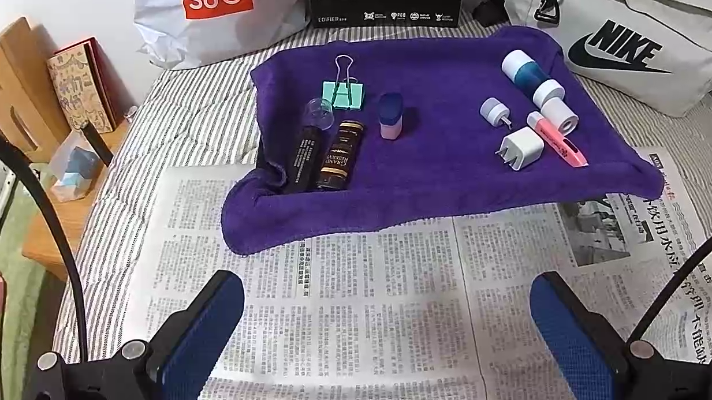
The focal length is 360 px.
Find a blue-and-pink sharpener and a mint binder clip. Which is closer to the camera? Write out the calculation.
Blue-and-pink sharpener: at (391, 115), depth ≈ 30.4 cm
Mint binder clip: at (343, 91), depth ≈ 35.0 cm
Comparison: 30.4 < 35.0
Closer: blue-and-pink sharpener
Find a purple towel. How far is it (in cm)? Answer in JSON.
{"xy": [438, 154], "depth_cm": 31.8}
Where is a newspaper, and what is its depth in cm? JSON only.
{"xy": [369, 350], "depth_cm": 21.4}
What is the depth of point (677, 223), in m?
0.265
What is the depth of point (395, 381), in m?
0.199
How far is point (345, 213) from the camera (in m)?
0.259
